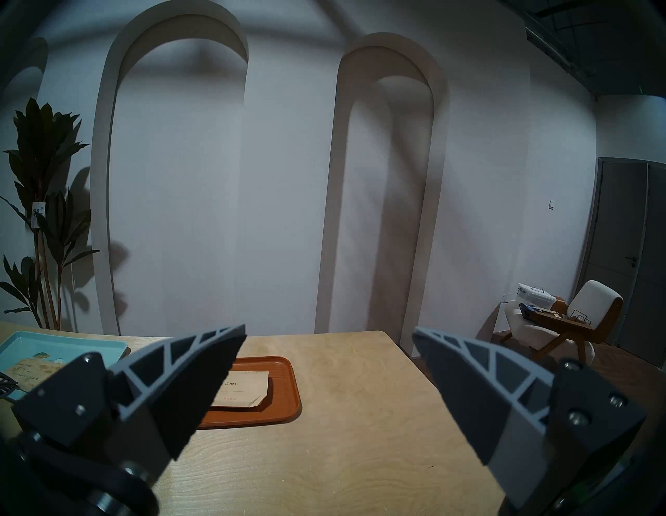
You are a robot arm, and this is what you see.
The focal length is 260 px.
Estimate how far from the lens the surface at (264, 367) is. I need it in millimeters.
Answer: 511
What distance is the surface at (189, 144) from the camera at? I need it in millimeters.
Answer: 1381
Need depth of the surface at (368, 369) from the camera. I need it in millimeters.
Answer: 547
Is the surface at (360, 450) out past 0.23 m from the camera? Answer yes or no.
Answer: yes
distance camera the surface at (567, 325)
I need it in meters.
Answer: 1.457
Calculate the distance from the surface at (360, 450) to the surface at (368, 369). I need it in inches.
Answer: 8.1
